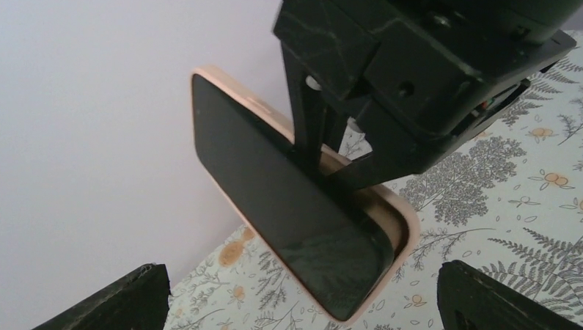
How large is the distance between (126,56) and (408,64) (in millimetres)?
347

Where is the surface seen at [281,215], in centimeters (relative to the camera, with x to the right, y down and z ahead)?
(-0.5, 2.5, 16.0)

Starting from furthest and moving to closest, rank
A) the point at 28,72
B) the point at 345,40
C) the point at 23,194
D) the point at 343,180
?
the point at 23,194 > the point at 28,72 > the point at 343,180 > the point at 345,40

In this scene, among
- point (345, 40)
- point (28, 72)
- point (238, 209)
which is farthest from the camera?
point (28, 72)

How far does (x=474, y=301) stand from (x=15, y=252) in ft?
1.437

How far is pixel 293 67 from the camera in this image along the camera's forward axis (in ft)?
0.352

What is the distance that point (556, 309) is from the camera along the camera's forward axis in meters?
0.214

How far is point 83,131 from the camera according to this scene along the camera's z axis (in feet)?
1.094

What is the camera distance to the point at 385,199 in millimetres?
128

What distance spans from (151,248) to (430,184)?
1.157ft

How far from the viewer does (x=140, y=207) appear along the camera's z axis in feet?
1.277

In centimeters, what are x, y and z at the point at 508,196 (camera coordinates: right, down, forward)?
(19.9, 2.9, 28.6)

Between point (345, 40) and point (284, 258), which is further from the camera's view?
point (284, 258)

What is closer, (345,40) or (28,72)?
(345,40)

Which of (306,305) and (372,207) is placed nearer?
(372,207)

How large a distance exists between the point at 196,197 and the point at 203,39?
0.644 ft

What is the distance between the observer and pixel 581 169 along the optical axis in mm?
268

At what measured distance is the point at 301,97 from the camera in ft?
0.383

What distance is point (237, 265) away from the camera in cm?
40.7

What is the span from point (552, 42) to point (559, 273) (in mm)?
216

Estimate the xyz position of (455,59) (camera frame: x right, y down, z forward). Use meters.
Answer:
(0.027, -0.017, 0.051)

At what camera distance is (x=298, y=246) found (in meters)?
0.159

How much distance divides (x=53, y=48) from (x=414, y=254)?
39.1 centimetres
